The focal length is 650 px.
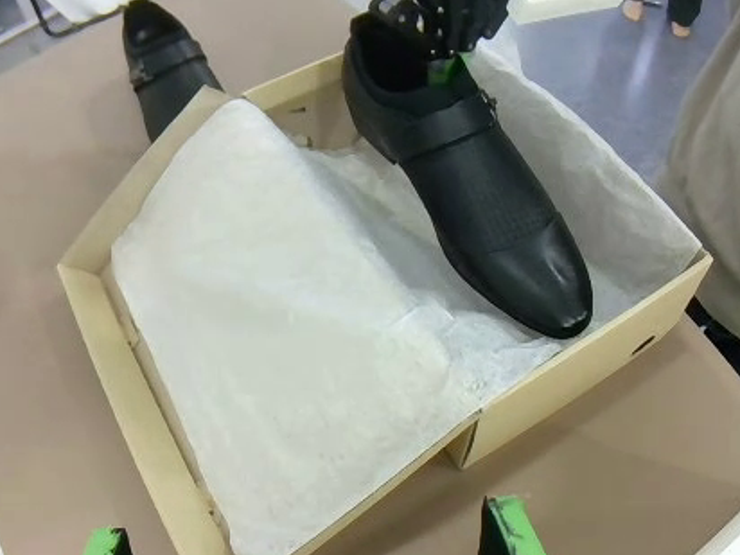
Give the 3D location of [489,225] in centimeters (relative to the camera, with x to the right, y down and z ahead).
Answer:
(7.6, -3.4, 41.1)

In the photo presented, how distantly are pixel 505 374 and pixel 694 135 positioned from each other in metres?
0.437

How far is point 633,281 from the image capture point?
49.6 cm

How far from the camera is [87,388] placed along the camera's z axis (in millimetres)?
508

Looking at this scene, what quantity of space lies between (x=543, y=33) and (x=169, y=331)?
2.182 metres

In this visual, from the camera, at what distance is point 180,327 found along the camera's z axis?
1.634 feet

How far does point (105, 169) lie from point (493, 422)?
0.491 metres

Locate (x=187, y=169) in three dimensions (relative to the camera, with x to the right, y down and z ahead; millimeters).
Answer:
(-148, -91, 515)

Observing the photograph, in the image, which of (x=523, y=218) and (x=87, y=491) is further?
(x=87, y=491)

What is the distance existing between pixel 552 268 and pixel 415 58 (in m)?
0.172

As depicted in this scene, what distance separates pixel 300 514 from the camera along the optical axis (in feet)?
1.338

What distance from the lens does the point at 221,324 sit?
47.2 centimetres

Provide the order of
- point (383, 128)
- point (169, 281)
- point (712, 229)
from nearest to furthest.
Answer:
point (383, 128), point (169, 281), point (712, 229)

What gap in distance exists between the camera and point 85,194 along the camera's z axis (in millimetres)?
637

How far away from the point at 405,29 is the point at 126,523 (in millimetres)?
411

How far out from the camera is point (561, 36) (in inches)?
89.27

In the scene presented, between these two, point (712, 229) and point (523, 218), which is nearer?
point (523, 218)

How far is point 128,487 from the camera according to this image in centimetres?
45.8

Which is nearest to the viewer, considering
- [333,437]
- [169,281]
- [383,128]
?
[333,437]

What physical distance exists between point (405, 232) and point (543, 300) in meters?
0.146

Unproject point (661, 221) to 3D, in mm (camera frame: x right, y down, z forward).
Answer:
(216, -45, 449)

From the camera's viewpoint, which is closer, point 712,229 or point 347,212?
point 347,212

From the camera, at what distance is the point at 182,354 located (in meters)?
0.492
